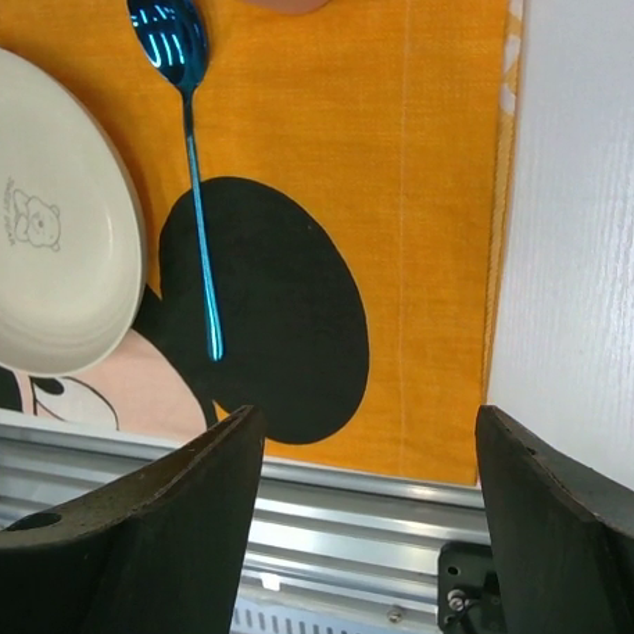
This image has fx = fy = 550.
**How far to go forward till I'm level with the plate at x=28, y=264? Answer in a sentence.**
The approach depth from the fingertips to the plate at x=28, y=264 is about 18.7cm.

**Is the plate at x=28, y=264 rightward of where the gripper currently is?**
nope

